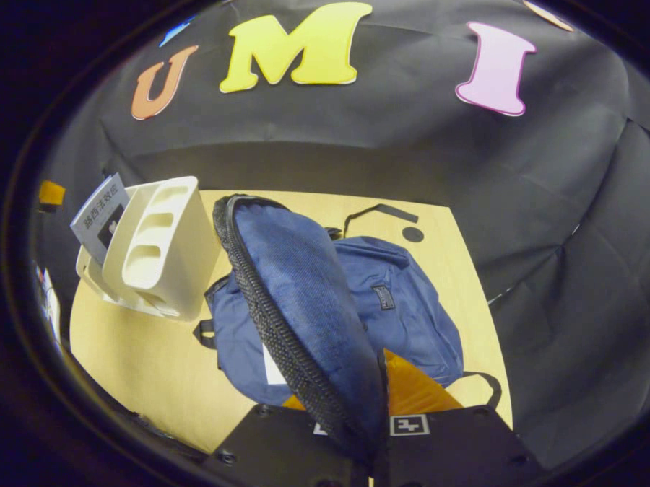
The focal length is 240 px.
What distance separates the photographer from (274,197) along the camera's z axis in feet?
2.33

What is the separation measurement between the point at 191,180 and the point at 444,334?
0.56 m

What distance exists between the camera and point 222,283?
0.42m

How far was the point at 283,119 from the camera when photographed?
52.4 cm

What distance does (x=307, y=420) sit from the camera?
62 mm

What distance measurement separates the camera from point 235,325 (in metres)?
0.36

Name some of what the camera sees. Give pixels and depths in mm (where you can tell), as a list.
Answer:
- bookshelf (157,249)
- white book (273,364)
- schoolbag (404,313): 363 mm

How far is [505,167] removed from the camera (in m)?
0.47

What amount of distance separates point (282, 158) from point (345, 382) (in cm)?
64.9

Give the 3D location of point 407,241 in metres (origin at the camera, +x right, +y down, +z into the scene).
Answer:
(0.200, -0.009, 0.555)

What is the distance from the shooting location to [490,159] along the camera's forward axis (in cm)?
47.8

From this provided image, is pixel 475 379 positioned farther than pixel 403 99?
No

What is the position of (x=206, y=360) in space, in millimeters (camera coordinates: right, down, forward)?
(-240, 234, 358)

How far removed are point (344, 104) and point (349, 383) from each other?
0.59 meters

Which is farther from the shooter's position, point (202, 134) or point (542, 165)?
point (202, 134)

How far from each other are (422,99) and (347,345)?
0.58m

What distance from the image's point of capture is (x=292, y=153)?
1.961 ft
